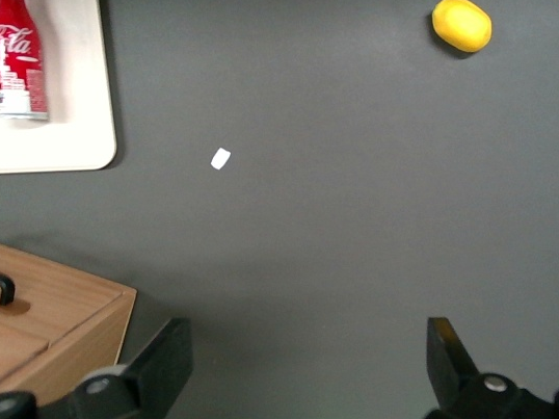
Question: To widen the gap between the bottle at pixel <17, 44> and the yellow lemon, which way in the picture should the bottle at pixel <17, 44> be slid, right or left?
Answer: left

Question: If someone blew on the bottle at pixel <17, 44> from the side facing the middle of the photo, which way would it drift in the image, right or left?
Answer: left

Question: For the shortest reach from an image edge to the yellow lemon, should the arm enter from the right or left edge?
Answer: right

